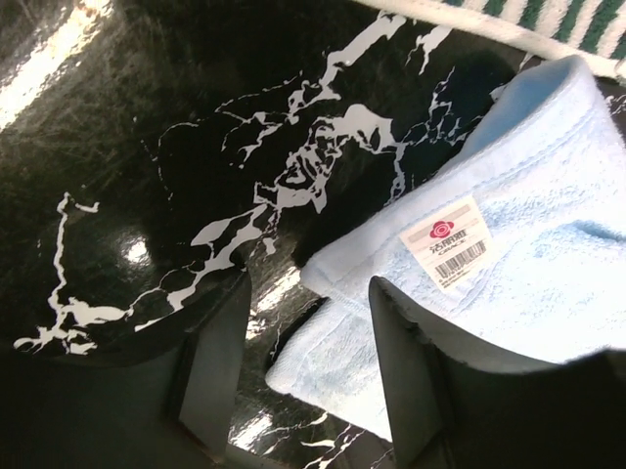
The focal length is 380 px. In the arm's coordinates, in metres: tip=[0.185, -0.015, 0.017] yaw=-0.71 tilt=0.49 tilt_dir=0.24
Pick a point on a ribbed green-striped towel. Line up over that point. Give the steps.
Ribbed green-striped towel: pixel (546, 28)
Where the gripper would land: (305, 279)
Error right in the image ~ 0.088 m
Error up in the image ~ 0.091 m
Image right, in the arm's axes = (cos(yaw), sin(yaw)) = (cos(-0.71), sin(-0.71)) = (0.758, -0.652)
Image up, in the arm's axes = (-sin(yaw), cos(yaw)) = (0.652, 0.758)
Move = error right * image right + error up * image up = 0.088 * (0.758, -0.652) + 0.091 * (0.652, 0.758) = (0.126, 0.012) m
Goal = tip + move = (0.185, -0.015) + (0.126, 0.012) = (0.311, -0.003) m
Length of the move = sqrt(0.126**2 + 0.012**2) = 0.127 m
Lined up before moving (within 0.02 m)? 0.127 >= 0.02, so no
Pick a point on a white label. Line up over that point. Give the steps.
White label: pixel (451, 243)
Where the gripper would land: (305, 279)
Error right in the image ~ 0.058 m
Error up in the image ~ 0.014 m
Image right, in the arm's axes = (cos(yaw), sin(yaw)) = (cos(-0.71), sin(-0.71)) = (0.758, -0.652)
Image up, in the arm's axes = (-sin(yaw), cos(yaw)) = (0.652, 0.758)
Move = error right * image right + error up * image up = 0.058 * (0.758, -0.652) + 0.014 * (0.652, 0.758) = (0.053, -0.027) m
Goal = tip + move = (0.185, -0.015) + (0.053, -0.027) = (0.238, -0.042) m
Length of the move = sqrt(0.053**2 + (-0.027)**2) = 0.059 m
Lined up before moving (within 0.02 m)? 0.059 >= 0.02, so no
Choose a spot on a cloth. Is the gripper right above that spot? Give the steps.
Cloth: pixel (542, 163)
Where the gripper would land: (305, 279)
Error right in the image ~ 0.082 m
Error up in the image ~ 0.048 m
Image right, in the arm's axes = (cos(yaw), sin(yaw)) = (cos(-0.71), sin(-0.71)) = (0.758, -0.652)
Image up, in the arm's axes = (-sin(yaw), cos(yaw)) = (0.652, 0.758)
Move = error right * image right + error up * image up = 0.082 * (0.758, -0.652) + 0.048 * (0.652, 0.758) = (0.093, -0.017) m
Goal = tip + move = (0.185, -0.015) + (0.093, -0.017) = (0.278, -0.032) m
Length of the move = sqrt(0.093**2 + (-0.017)**2) = 0.095 m
Lined up (within 0.02 m)? 0.095 >= 0.02, so no
